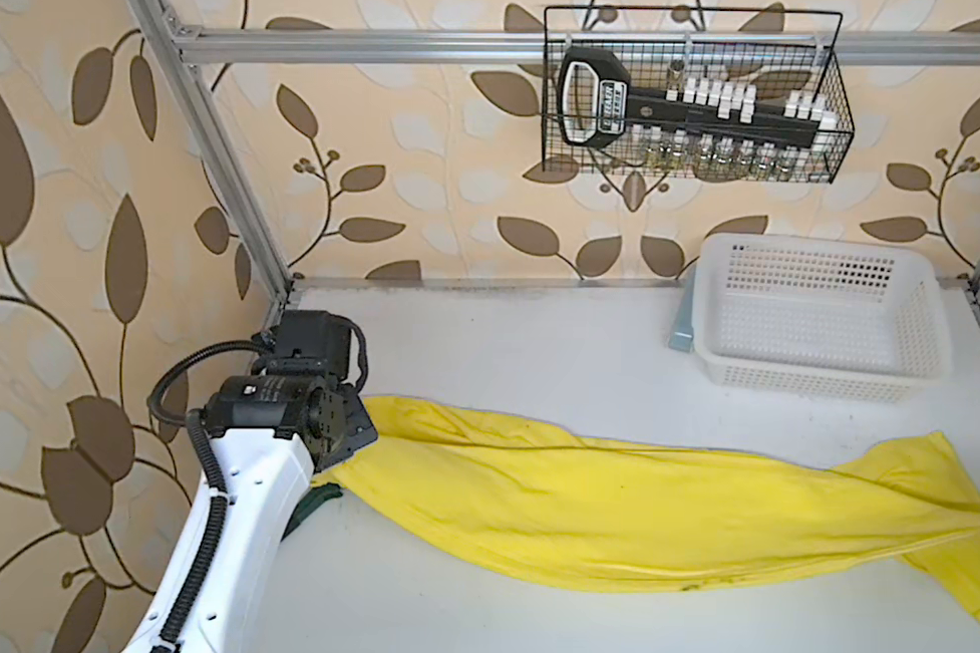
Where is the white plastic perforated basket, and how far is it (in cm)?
(852, 323), 118.0 cm
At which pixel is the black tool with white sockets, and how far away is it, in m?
(598, 106), 0.872 m
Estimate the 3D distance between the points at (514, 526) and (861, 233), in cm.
73.2
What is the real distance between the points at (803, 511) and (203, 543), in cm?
70.6
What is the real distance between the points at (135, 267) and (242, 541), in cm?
60.4
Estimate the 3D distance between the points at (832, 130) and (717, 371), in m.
0.356
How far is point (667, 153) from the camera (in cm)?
91.0
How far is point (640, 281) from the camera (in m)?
1.266
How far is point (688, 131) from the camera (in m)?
0.876
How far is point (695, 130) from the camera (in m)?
0.876
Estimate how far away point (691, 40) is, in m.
0.915
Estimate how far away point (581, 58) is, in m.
0.827
